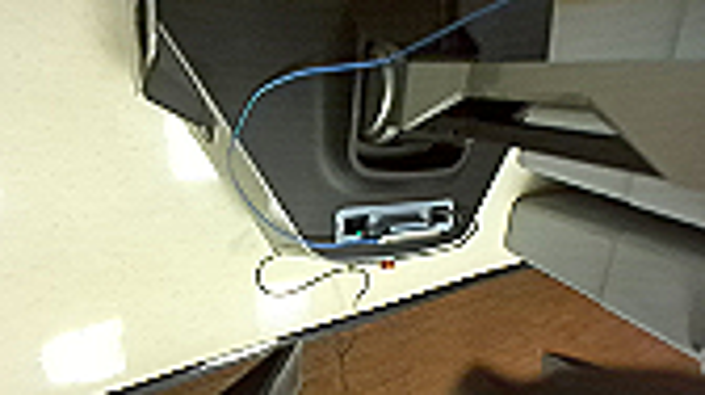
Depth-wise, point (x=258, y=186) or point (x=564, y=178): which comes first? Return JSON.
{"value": "point (x=258, y=186)"}
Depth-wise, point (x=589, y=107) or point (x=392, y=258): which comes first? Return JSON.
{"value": "point (x=589, y=107)"}
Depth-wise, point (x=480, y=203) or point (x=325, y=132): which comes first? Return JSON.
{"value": "point (x=325, y=132)"}
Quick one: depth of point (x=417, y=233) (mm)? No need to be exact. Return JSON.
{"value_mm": 564}
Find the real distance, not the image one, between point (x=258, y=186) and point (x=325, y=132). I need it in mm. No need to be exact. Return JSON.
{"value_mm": 113}
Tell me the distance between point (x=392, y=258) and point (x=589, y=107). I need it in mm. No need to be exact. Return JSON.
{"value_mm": 390}
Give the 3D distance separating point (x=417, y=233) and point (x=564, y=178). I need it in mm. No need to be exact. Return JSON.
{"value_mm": 733}
